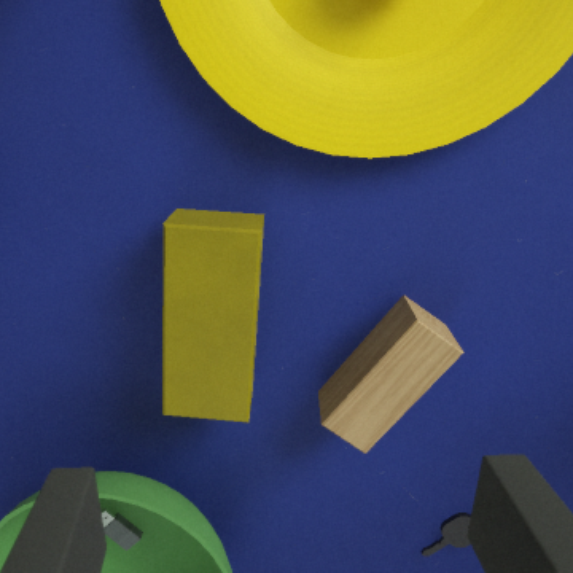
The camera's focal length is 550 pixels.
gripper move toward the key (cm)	14 to the right, 22 down and 19 forward
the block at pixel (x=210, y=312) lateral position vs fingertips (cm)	2 to the left
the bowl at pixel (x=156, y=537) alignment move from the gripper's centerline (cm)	6 to the left and 24 down
